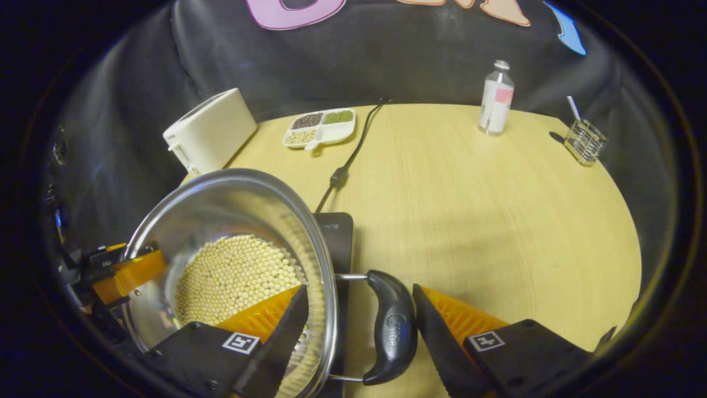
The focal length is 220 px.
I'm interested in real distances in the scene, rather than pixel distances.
<question>Pixel (273, 201) to pixel (440, 240), how far?</question>
<answer>20.2 cm</answer>
<question>Please compare pixel (366, 362) and pixel (456, 207) and say which is nearer to the camera.</question>
<answer>Pixel (366, 362)</answer>
<question>Compute the depth of pixel (394, 234) in camera coordinates.</question>
<answer>26.4 cm</answer>
<question>how far is it pixel (499, 265) to pixel (366, 362)</question>
<answer>20.3 cm</answer>
<question>Estimate depth: pixel (261, 313).</question>
<answer>10.0 cm</answer>
<question>please estimate depth for pixel (273, 201)</question>
<answer>17.6 cm</answer>
<question>What's the length of the vector from pixel (456, 207) to pixel (394, 234)?</question>
<answer>10.2 cm</answer>
